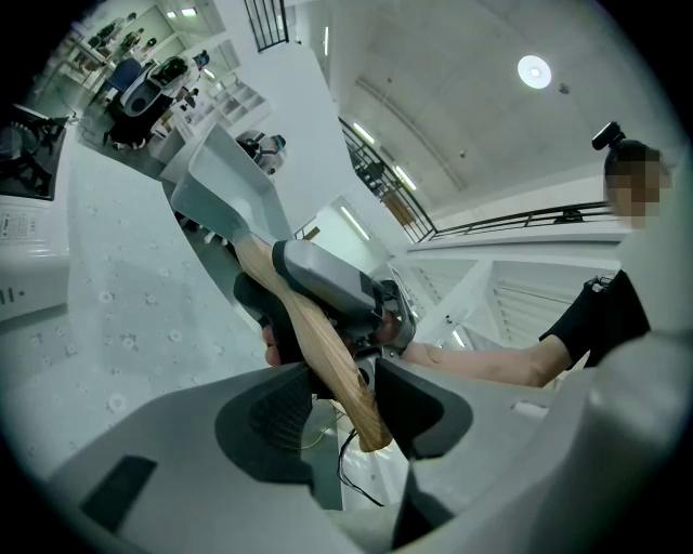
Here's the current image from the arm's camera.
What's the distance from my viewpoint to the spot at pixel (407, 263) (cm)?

368 cm.

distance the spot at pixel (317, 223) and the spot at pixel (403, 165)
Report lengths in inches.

171 in.

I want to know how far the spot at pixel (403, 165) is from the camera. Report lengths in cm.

544 cm.

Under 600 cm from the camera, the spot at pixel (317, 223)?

Yes.

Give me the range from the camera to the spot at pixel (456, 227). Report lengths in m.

3.16 m.

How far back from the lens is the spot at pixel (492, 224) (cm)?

221 cm.

